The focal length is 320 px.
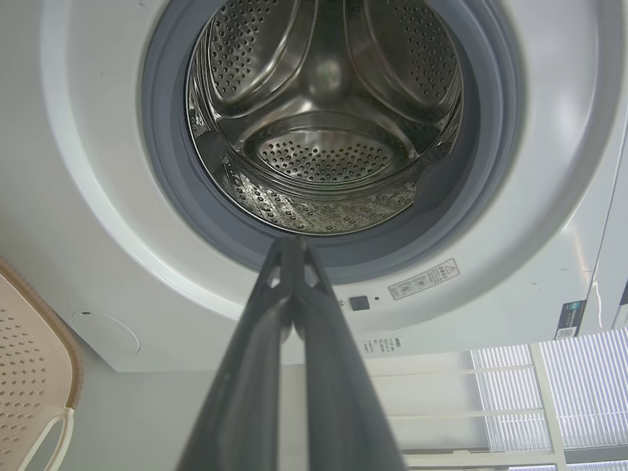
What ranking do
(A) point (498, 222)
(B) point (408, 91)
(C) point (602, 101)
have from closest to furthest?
1. (C) point (602, 101)
2. (A) point (498, 222)
3. (B) point (408, 91)

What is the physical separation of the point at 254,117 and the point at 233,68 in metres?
0.101

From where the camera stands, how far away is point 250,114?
25.98 inches

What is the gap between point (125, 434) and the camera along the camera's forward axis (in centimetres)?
58.3

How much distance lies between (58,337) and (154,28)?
1.172 ft

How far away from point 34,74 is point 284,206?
48.4cm

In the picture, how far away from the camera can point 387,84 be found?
599mm

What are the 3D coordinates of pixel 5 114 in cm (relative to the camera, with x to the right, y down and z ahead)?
(-29.8, -11.7, 28.4)

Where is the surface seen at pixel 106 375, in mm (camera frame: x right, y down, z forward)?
(-378, 255, 568)

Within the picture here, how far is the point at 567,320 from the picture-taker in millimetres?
388

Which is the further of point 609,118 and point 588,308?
point 588,308

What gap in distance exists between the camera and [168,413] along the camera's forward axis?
27.34 inches

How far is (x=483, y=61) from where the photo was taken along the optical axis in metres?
0.252

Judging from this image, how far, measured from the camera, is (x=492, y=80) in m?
0.259

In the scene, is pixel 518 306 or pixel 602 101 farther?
pixel 518 306

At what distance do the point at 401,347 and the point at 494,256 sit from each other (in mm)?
170

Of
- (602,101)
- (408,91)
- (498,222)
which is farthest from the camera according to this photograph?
(408,91)

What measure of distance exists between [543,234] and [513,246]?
0.098 ft

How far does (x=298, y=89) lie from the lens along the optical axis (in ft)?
2.047

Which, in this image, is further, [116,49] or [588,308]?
[588,308]

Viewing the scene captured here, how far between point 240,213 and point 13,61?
270 millimetres

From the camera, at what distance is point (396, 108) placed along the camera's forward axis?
0.626m

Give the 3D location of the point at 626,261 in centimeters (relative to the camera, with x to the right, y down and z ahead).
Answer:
(32.1, 2.7, 33.7)
